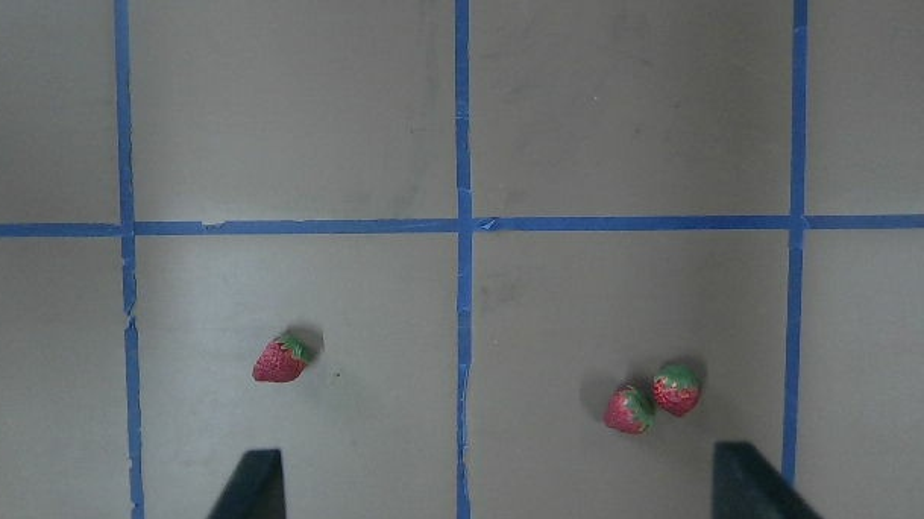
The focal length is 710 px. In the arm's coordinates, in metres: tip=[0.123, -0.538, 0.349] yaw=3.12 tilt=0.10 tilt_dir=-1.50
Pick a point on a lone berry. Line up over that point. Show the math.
Lone berry: at (282, 358)
Spot straight below the gripper: (468, 287)
Gap right in the picture ≈ -0.129 m
Gap up in the picture ≈ -0.044 m
Picture right, in the arm's axes = (cos(yaw), sin(yaw)) = (cos(3.12), sin(3.12)) = (-1.000, 0.022)
Picture up, in the arm's axes = (-sin(yaw), cos(yaw)) = (-0.022, -1.000)
Move = gap right * picture right + gap up * picture up = -0.129 * (-1.000, 0.022) + (-0.044) * (-0.022, -1.000) = (0.130, 0.041) m
Target = tip + move = (0.123, -0.538) + (0.130, 0.041) = (0.253, -0.497) m
Distance to move = sqrt(0.130^2 + 0.041^2) = 0.136 m
Lined up to begin with (within 0.02 m)? 0.136 >= 0.02, so no
